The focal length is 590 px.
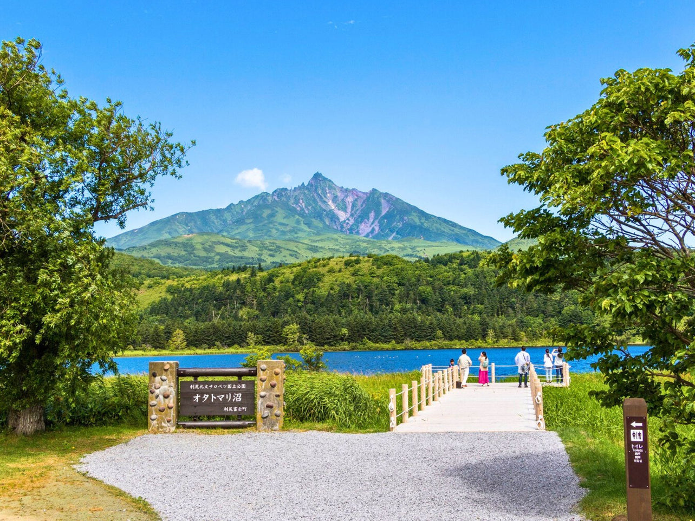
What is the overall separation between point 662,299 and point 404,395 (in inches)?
420

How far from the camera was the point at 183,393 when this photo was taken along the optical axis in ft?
49.9

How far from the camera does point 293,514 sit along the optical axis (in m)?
7.66

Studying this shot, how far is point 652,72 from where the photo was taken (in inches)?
285

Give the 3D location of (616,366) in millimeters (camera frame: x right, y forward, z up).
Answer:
(3440, 7568, -1354)

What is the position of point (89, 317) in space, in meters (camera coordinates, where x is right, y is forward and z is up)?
(-5.22, 12.00, -1.15)

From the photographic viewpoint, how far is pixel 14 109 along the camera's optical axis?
1390cm

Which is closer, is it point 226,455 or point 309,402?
point 226,455

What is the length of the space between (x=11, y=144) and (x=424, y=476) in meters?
10.5

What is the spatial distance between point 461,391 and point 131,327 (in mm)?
15139

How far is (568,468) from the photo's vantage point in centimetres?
1038

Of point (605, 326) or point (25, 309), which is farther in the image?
point (25, 309)

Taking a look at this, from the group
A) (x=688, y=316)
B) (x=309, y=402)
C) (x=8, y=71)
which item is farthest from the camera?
(x=309, y=402)

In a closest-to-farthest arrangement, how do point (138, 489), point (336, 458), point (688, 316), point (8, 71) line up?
point (688, 316), point (138, 489), point (336, 458), point (8, 71)

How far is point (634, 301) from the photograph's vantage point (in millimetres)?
6307

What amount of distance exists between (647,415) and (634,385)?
96cm

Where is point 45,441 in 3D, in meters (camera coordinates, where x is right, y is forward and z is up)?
(-6.72, 13.15, -4.02)

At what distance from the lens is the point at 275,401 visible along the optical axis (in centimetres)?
1512

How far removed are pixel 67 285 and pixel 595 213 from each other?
10033mm

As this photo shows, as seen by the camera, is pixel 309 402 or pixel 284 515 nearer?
pixel 284 515

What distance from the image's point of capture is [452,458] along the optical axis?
11428 millimetres

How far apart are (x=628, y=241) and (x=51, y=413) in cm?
1355

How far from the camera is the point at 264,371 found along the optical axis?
50.0ft
